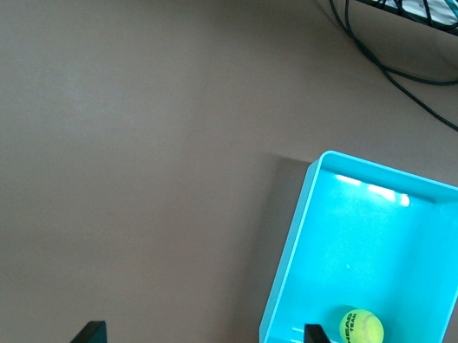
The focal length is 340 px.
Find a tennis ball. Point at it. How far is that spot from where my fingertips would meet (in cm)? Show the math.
Where the fingertips would meet: pixel (208, 331), depth ≈ 16.4 cm
Tennis ball: pixel (362, 331), depth ≈ 49.6 cm
Ahead = object depth − fingertip depth = 49.6 − 16.4 = 33.2 cm
Right of the fingertips ≈ 20.7 cm
Down from the fingertips ≈ 12.2 cm
Straight-line distance = √(ahead² + right² + down²) = √(33.2² + 20.7² + 12.2²) = 41.0 cm
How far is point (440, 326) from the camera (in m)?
0.431
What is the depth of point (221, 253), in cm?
55.4
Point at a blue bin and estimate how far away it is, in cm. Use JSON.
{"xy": [381, 242], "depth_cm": 54.9}
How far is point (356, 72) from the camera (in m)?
0.537
